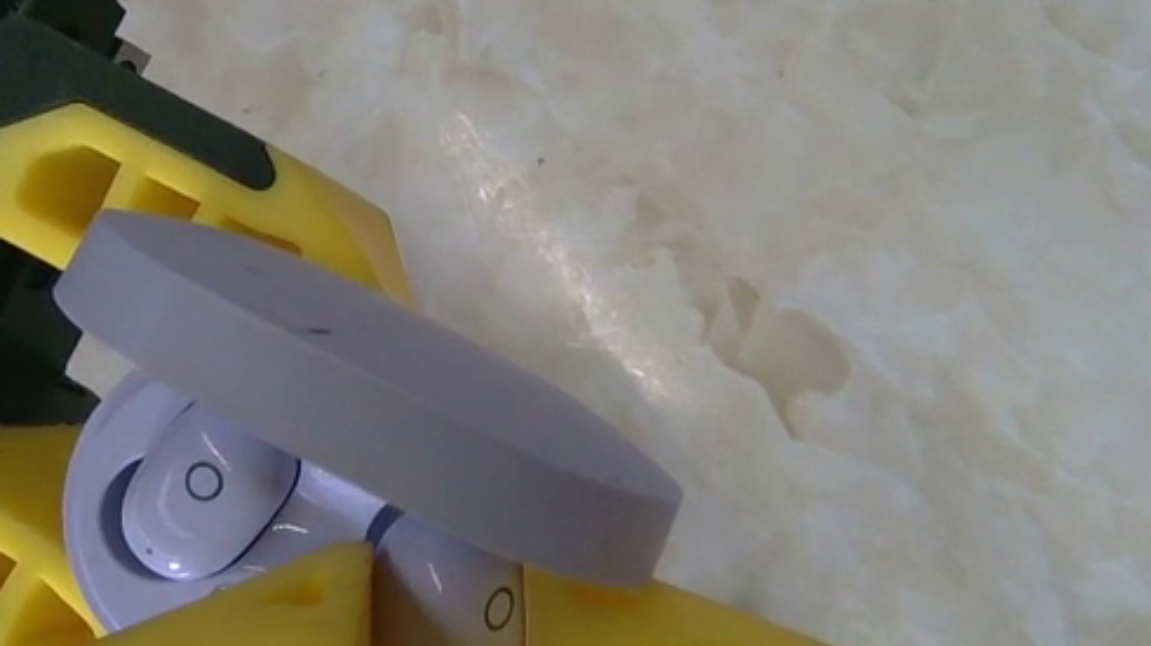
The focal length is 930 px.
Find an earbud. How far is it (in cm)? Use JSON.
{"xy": [210, 487], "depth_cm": 9.8}
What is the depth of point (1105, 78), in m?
0.242
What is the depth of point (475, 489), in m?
0.066
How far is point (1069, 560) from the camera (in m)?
0.224
